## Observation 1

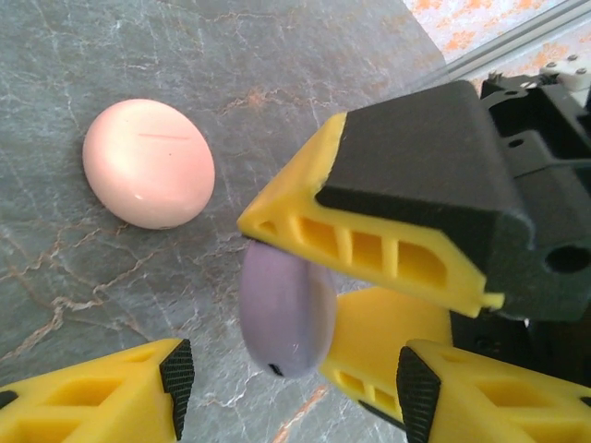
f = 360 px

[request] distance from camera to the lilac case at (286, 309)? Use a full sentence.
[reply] From the look of it, the lilac case at (286, 309) is 3.6 inches from the camera.
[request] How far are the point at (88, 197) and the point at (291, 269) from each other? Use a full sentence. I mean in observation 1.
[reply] The point at (291, 269) lies at a distance from the point at (88, 197) of about 3.2 inches.
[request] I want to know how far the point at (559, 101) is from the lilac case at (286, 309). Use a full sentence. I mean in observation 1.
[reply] The lilac case at (286, 309) lies at a distance from the point at (559, 101) of about 3.2 inches.
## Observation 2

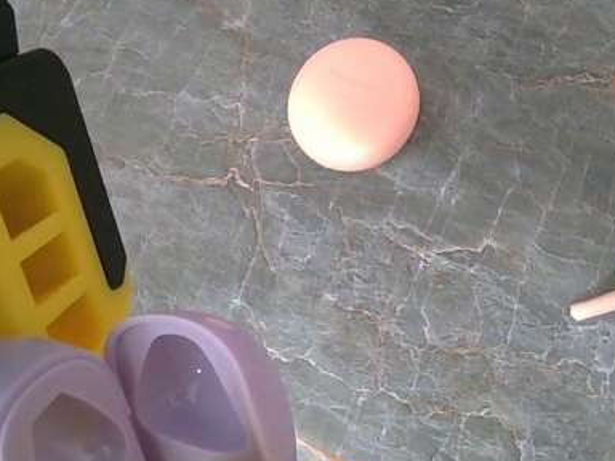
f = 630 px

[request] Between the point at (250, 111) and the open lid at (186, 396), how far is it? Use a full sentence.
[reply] The real-world distance between the open lid at (186, 396) and the point at (250, 111) is approximately 7.8 inches.
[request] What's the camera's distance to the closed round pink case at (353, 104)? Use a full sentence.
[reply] The z-distance from the camera to the closed round pink case at (353, 104) is 9.0 inches.
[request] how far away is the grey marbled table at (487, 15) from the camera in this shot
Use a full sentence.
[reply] The estimated depth of the grey marbled table at (487, 15) from the camera is 9.5 inches.
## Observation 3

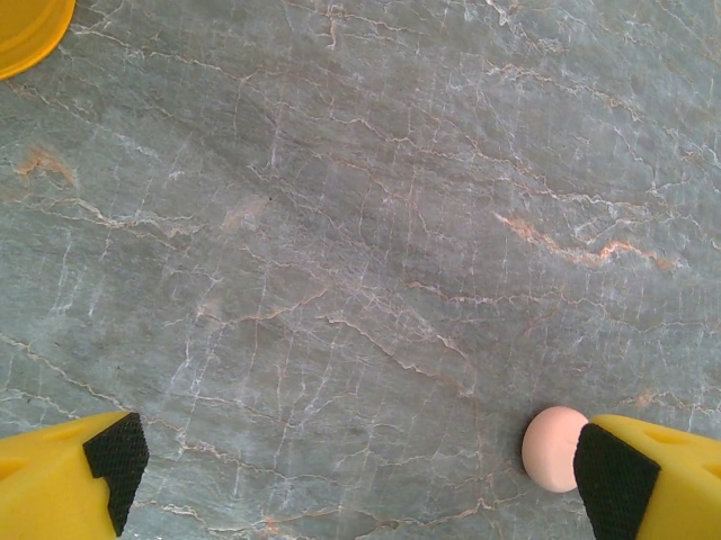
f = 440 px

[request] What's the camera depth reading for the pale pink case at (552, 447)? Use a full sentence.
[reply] The depth of the pale pink case at (552, 447) is 9.9 inches.
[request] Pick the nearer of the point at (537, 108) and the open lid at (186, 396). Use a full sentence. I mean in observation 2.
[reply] Weighing the point at (537, 108) against the open lid at (186, 396) for camera distance, the nearer is the open lid at (186, 396).
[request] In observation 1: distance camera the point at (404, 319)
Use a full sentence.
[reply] The camera is separated from the point at (404, 319) by 5.0 inches.
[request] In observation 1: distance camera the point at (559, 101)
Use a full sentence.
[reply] The distance from the camera to the point at (559, 101) is 3.4 inches.
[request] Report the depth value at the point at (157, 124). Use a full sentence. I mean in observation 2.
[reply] Along the camera's viewing axis, the point at (157, 124) is 11.0 inches out.
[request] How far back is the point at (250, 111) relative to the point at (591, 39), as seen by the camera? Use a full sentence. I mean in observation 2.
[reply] The camera's distance to the point at (250, 111) is greater than its distance to the point at (591, 39) by 1.5 inches.
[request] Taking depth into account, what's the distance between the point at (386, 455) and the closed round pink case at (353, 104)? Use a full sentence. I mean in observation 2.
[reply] The Euclidean distance from the point at (386, 455) to the closed round pink case at (353, 104) measures 5.0 inches.
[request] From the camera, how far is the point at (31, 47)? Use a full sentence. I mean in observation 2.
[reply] From where the picture was taken, the point at (31, 47) is about 12.2 inches away.
